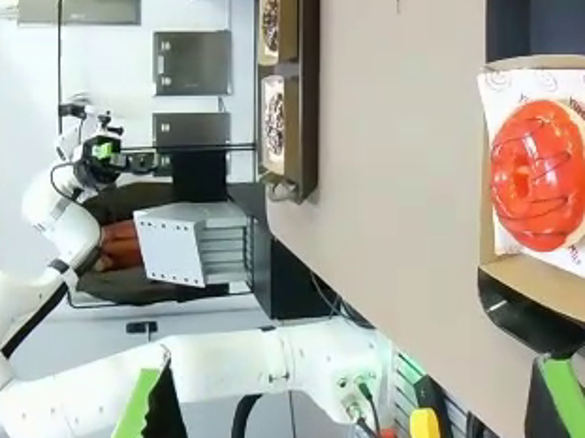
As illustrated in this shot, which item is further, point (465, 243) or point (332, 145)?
point (332, 145)

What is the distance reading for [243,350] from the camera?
110.5cm

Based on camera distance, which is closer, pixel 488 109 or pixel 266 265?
pixel 488 109

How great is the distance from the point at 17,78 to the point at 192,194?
2.171m

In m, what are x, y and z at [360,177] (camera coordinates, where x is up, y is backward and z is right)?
(0.048, -0.787, 0.078)

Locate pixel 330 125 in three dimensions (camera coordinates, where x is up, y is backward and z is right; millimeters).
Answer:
(123, -888, 49)

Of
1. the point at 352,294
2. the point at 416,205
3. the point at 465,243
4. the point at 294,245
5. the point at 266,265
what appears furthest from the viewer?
the point at 266,265

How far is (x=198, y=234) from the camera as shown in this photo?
2.158 metres

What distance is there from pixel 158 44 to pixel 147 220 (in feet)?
7.409

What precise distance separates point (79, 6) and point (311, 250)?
3.610 m

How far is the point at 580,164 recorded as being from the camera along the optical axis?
1.171ft

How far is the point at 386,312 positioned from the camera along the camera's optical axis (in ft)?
2.416

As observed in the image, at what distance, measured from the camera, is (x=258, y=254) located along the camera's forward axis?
2046 mm

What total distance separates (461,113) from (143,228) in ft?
5.978

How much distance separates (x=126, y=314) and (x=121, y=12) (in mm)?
1989

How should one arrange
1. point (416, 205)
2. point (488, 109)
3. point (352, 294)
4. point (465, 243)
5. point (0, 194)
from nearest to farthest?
point (488, 109) < point (465, 243) < point (416, 205) < point (352, 294) < point (0, 194)

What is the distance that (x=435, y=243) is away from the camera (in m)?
0.613

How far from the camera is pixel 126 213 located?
13.151 ft

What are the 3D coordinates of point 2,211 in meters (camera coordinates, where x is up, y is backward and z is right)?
(0.036, -4.142, -1.871)

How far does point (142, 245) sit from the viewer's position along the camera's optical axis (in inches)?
89.89

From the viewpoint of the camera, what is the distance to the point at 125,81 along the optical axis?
4151mm

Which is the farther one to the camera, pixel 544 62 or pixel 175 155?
pixel 175 155

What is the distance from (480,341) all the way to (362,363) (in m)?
0.586
